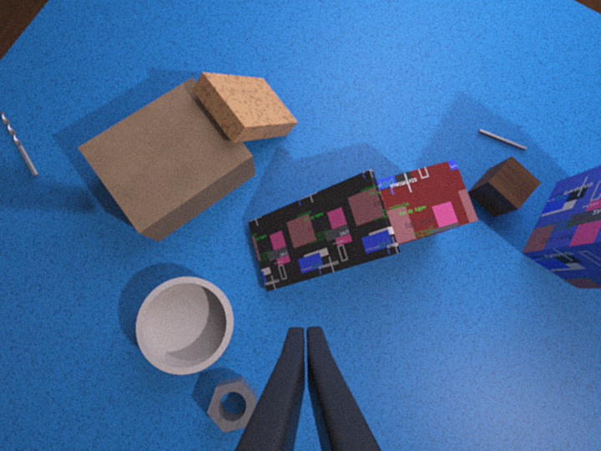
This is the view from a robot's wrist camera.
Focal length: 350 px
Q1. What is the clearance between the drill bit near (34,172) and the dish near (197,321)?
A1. approximately 14.3 cm

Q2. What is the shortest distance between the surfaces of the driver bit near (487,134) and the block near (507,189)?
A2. approximately 3.0 cm

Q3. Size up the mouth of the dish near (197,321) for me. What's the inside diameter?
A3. approximately 6.1 cm

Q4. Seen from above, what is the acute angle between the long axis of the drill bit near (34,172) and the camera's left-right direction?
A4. approximately 57 degrees

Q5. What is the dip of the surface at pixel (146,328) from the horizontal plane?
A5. approximately 85 degrees

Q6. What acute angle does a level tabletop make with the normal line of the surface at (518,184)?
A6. approximately 90 degrees

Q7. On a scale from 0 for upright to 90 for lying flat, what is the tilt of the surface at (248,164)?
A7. approximately 1 degree

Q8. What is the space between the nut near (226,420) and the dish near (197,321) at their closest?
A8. approximately 1.7 cm

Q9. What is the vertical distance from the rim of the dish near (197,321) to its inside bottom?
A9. approximately 1.8 cm

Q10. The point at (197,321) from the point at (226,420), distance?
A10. approximately 7.5 cm

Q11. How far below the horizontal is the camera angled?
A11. approximately 79 degrees

